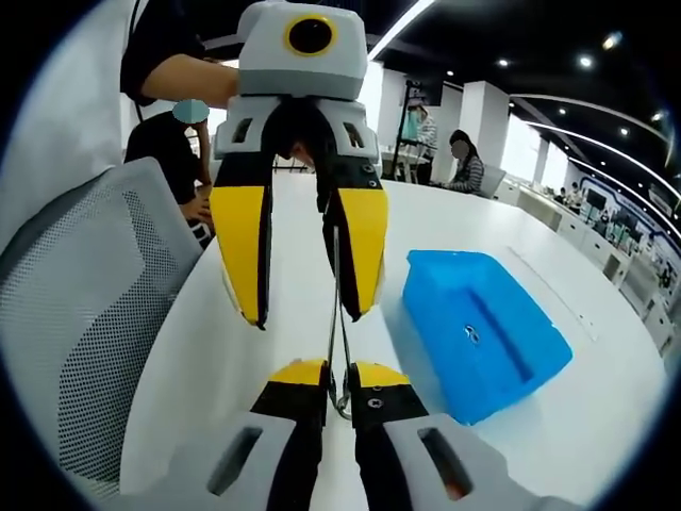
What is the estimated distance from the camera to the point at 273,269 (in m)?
0.253

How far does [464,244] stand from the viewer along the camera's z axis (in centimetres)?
37.6

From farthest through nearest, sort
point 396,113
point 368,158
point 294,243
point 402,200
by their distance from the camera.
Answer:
point 396,113
point 402,200
point 294,243
point 368,158

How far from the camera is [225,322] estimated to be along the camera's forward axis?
7.04 inches

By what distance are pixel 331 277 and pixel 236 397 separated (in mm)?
164

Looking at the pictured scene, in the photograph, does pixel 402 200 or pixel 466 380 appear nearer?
pixel 466 380

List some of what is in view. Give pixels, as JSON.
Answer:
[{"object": "tweezers", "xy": [337, 309]}]

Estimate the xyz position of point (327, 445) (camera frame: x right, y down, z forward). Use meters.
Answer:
(-0.009, 0.116, 0.105)

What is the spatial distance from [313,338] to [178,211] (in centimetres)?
23.8

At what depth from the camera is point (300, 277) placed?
24.7 cm

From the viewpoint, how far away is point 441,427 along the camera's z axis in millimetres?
48

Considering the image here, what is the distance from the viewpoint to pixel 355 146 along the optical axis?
103mm

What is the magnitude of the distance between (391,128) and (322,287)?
4507 mm

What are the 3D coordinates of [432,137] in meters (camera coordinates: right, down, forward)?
(0.842, -1.141, 1.739)

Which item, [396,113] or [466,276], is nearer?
[466,276]

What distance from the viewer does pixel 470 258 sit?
230 millimetres

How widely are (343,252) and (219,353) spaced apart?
0.468ft

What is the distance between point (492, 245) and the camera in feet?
1.292
